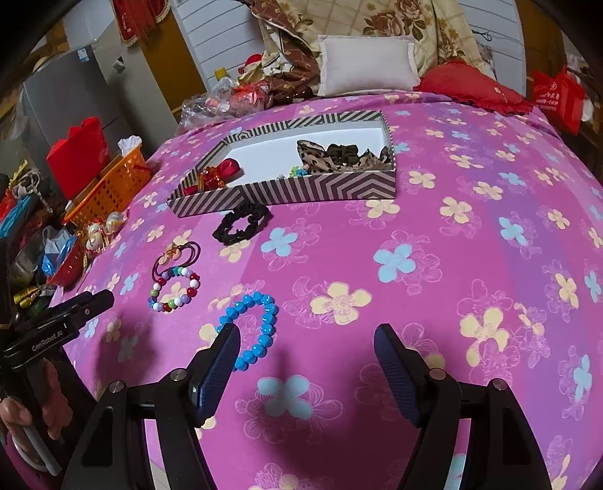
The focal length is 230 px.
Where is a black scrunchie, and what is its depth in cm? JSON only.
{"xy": [256, 211], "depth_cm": 24.9}
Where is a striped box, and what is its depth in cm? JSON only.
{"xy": [373, 184], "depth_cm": 22.3}
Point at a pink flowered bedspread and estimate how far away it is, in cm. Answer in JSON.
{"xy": [482, 261], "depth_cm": 16.2}
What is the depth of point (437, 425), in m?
0.05
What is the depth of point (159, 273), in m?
0.26
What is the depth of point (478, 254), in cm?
16.7
